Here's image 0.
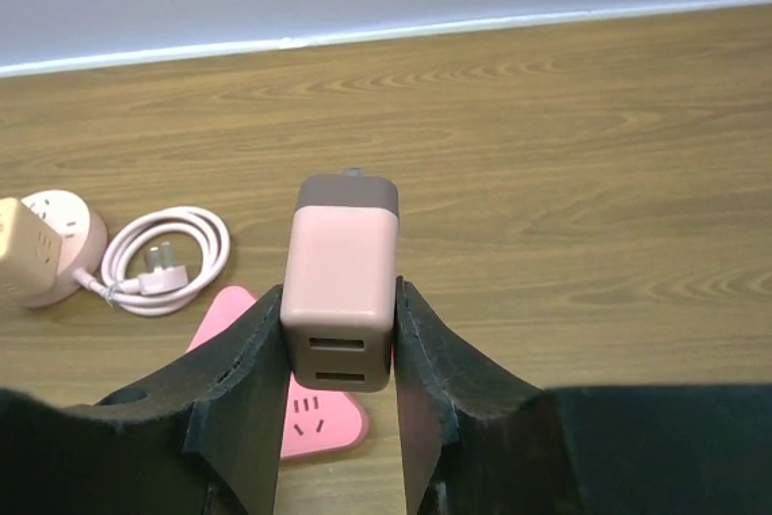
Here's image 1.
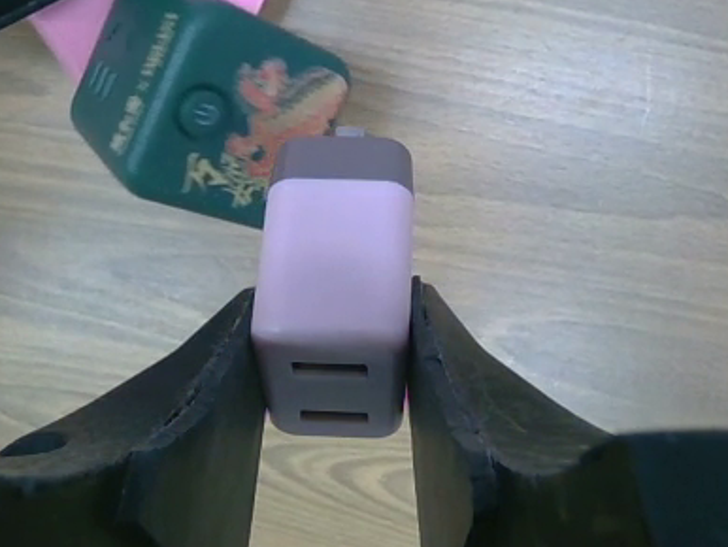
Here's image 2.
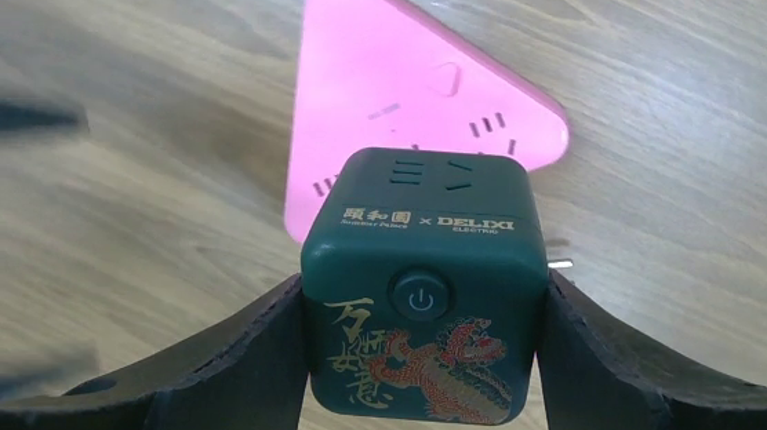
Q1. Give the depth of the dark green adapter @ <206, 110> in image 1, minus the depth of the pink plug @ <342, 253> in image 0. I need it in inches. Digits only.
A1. 3.2

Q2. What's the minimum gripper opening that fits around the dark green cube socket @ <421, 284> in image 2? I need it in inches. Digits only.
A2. 2.2

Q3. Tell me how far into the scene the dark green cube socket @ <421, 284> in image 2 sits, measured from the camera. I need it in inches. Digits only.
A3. 4.7

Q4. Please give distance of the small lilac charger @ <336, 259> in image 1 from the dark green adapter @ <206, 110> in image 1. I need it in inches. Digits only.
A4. 3.8

